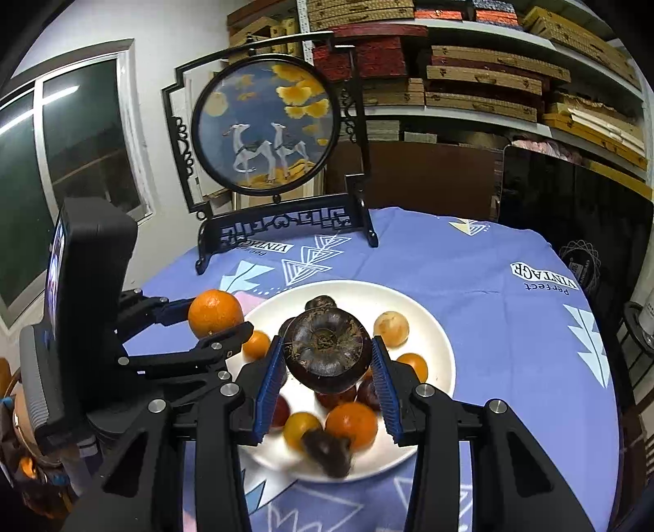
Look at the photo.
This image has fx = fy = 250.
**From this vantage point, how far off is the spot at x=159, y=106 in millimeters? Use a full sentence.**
Looking through the camera, the spot at x=159, y=106 is about 884 millimetres away.

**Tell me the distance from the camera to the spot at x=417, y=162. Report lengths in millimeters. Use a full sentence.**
The camera sees the spot at x=417, y=162 at a depth of 1012 millimetres.

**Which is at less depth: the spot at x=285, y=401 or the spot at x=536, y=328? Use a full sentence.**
The spot at x=285, y=401 and the spot at x=536, y=328 differ in depth, and the closer of them is the spot at x=285, y=401.

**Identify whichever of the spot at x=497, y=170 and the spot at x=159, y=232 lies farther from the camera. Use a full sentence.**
Looking at the spot at x=497, y=170 and the spot at x=159, y=232, the one further back is the spot at x=159, y=232.

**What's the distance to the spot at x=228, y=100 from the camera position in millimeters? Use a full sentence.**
Looking through the camera, the spot at x=228, y=100 is about 377 millimetres away.

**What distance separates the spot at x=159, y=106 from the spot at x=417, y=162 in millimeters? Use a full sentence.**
In the real scene, the spot at x=159, y=106 and the spot at x=417, y=162 are separated by 1383 millimetres, point to point.

